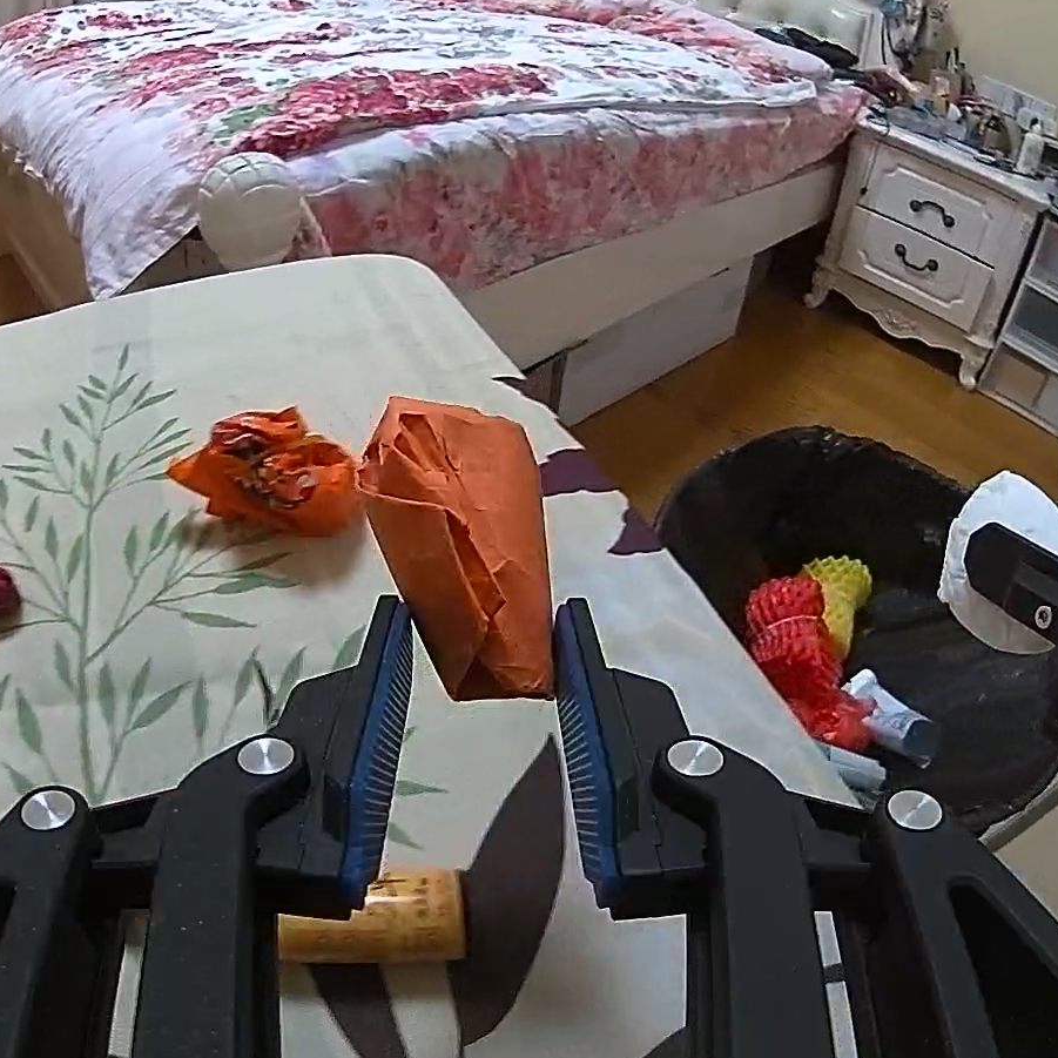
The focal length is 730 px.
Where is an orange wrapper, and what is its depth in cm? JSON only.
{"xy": [446, 477], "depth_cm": 11.8}
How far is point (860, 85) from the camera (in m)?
1.565
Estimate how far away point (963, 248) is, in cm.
144.9
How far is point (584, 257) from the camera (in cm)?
100.1
